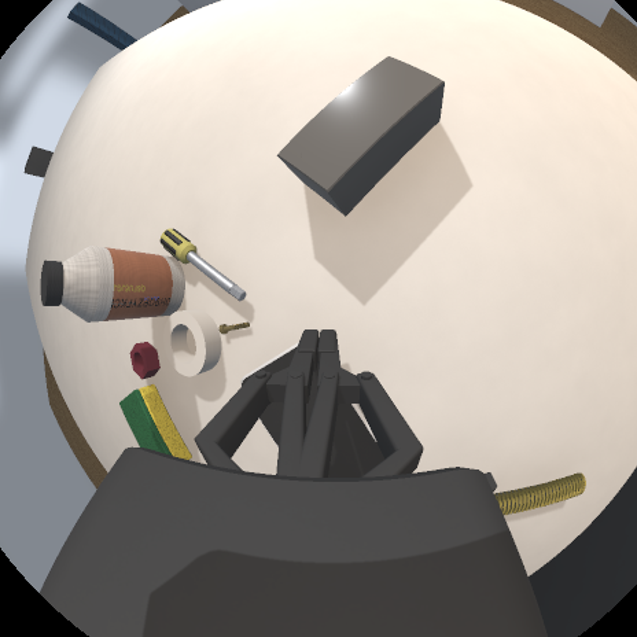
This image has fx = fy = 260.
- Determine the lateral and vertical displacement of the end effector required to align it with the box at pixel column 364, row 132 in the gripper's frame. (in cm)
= right by 2.4, then up by 11.6
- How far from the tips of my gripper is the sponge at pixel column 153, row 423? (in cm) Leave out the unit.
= 19.9
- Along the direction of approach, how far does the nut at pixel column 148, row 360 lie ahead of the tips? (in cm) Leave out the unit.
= 3.6
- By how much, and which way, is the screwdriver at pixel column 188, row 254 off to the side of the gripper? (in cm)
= left by 10.8
